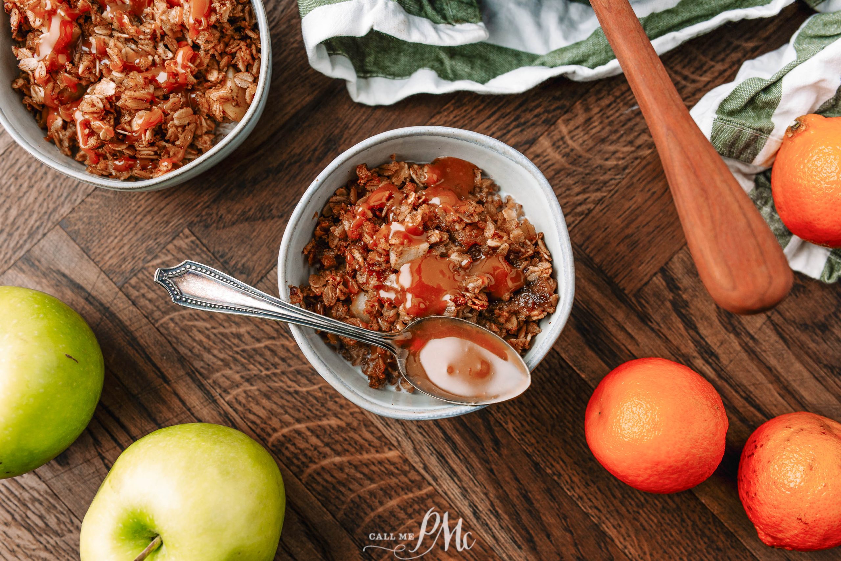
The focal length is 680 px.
(1) Determine whether the white ceramic bowl at [424, 151] is narrower than 2 in. Write 1 for yes and 0 for no.
Solution: 0
(2) The bowl rim at [557, 262] — how wide is it in reality? (in inches)
Solution: approximately 4.7 in
(3) In the real world, how wide is the bowl of granola at [426, 255]? (in inches)
Solution: approximately 4.8 in
(4) How much does the ornate spoon handle at [251, 301] measure along its longest side? (in inches)
Solution: approximately 3.9 in
(5) Quick question, how long is the silver spoon at [399, 344]? (in inches)
Solution: approximately 6.2 in
